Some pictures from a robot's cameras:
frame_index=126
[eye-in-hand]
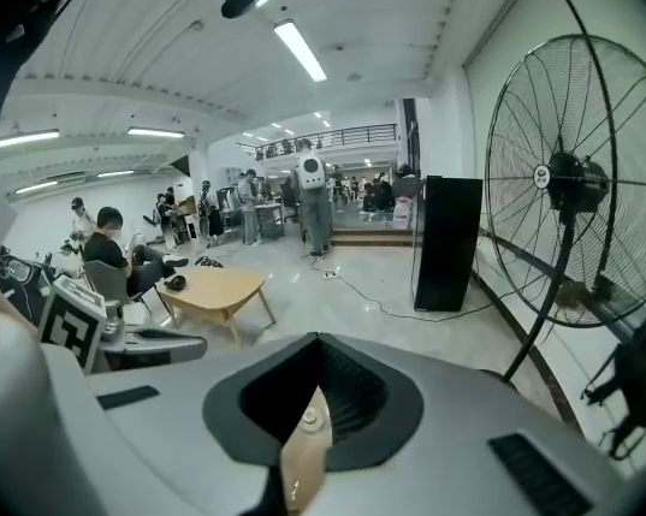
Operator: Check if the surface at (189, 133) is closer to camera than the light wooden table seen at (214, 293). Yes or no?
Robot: no
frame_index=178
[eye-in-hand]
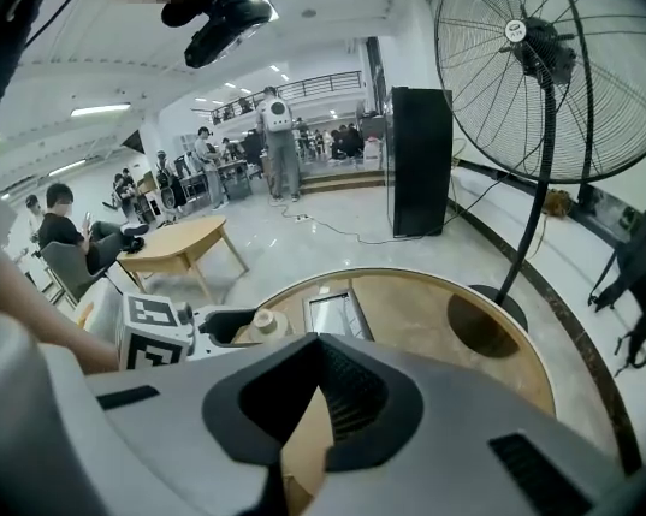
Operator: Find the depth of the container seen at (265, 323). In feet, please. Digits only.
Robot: 0.9
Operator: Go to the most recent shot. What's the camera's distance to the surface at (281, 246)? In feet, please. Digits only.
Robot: 5.5
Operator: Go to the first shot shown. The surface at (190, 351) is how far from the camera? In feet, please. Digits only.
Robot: 0.6
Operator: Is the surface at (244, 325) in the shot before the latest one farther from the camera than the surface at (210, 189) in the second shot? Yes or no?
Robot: no
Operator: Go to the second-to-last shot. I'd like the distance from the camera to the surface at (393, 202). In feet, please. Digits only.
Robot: 15.7
